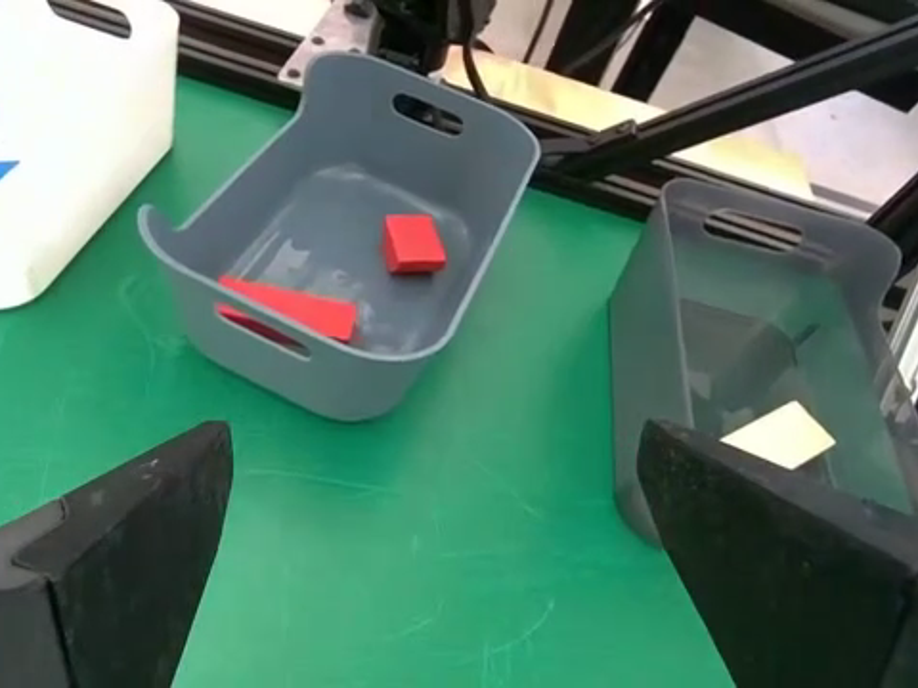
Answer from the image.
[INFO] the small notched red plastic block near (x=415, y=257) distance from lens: 13.9 inches
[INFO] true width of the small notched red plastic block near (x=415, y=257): 1.3 inches
